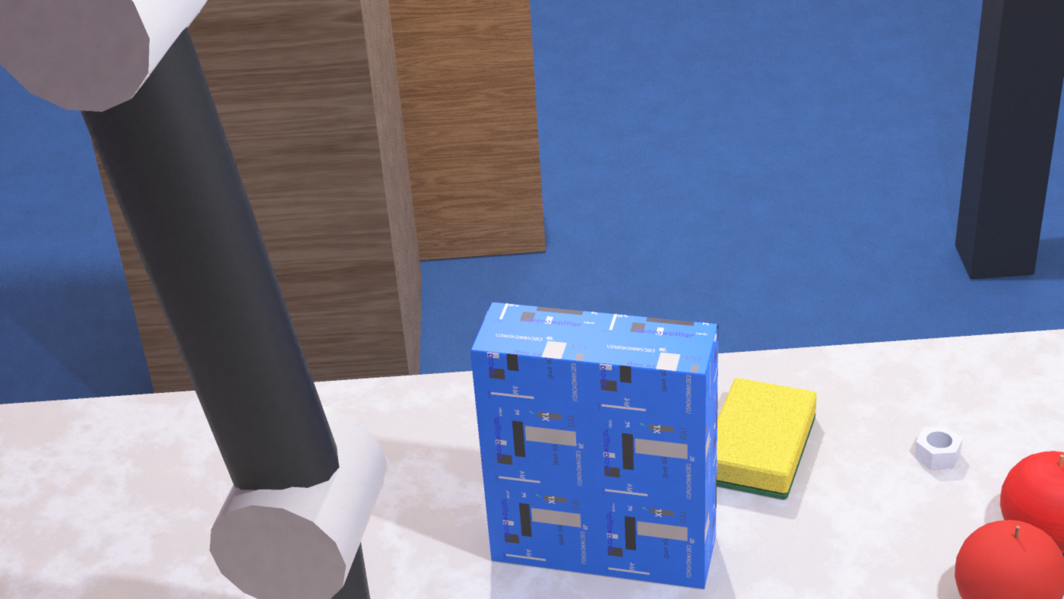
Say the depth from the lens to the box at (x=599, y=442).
1.15 meters
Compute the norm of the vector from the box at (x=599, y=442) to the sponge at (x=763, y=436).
0.21 meters
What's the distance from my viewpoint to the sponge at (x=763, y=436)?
1.30 meters
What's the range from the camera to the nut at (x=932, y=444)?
1.32 meters
